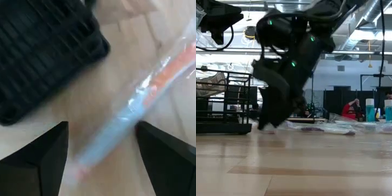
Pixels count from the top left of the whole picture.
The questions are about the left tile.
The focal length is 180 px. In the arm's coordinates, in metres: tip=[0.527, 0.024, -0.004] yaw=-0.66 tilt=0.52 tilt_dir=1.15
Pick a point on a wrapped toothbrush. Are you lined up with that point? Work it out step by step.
Wrapped toothbrush: pixel (160, 89)
Going straight down, the gripper lands at: (103, 128)
Offset right in the image: about 0.036 m
Offset up in the image: about 0.024 m
Image right, in the arm's axes = (cos(yaw), sin(yaw)) = (cos(-0.66), sin(-0.66)) = (0.790, -0.613)
Image up, in the arm's axes = (-sin(yaw), cos(yaw)) = (0.613, 0.790)
Move = offset right * image right + offset up * image up = 0.036 * (0.790, -0.613) + 0.024 * (0.613, 0.790) = (0.043, -0.003) m
Target = tip + move = (0.527, 0.024) + (0.043, -0.003) = (0.570, 0.021) m
Distance to move = sqrt(0.043^2 + (-0.003)^2) = 0.043 m
Lined up (within 0.02 m)? 0.043 >= 0.02, so no
